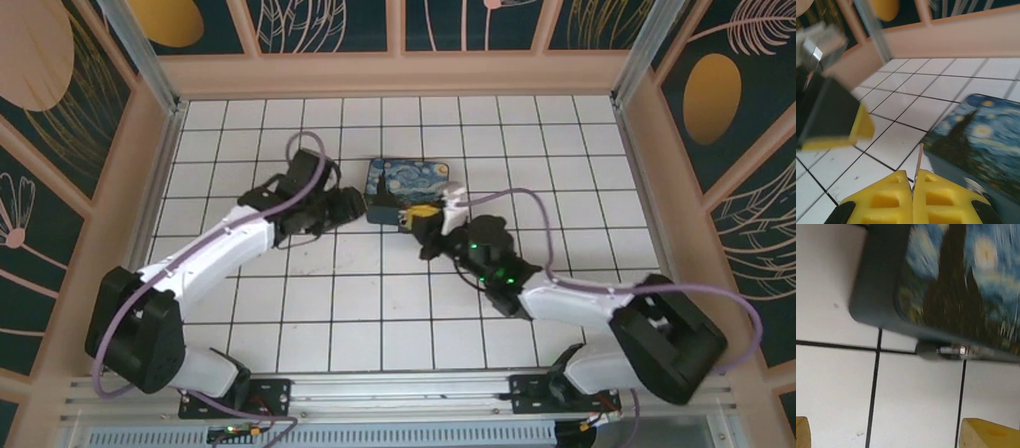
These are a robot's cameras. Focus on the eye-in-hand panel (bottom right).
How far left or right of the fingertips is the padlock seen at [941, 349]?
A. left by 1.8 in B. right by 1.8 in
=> B
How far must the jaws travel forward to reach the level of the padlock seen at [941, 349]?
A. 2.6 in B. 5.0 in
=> B
